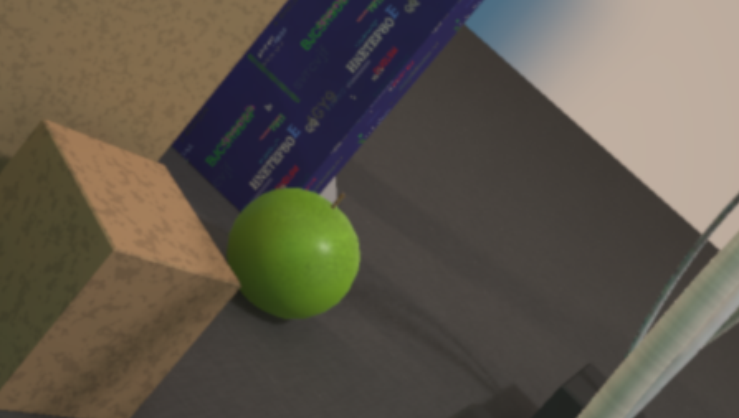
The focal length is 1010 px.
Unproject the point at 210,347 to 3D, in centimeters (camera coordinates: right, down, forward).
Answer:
(-7.5, 6.6, 49.3)

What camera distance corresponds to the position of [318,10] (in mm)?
643

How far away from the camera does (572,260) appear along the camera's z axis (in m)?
1.442

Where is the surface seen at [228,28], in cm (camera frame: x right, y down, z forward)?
(-5.7, -7.4, 41.2)

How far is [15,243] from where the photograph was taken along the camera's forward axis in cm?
36.7

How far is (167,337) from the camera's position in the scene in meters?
0.377

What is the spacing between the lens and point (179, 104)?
424 mm

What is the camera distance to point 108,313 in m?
0.352

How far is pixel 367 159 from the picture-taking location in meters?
1.053

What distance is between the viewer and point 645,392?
0.291m

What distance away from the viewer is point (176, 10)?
0.398 m
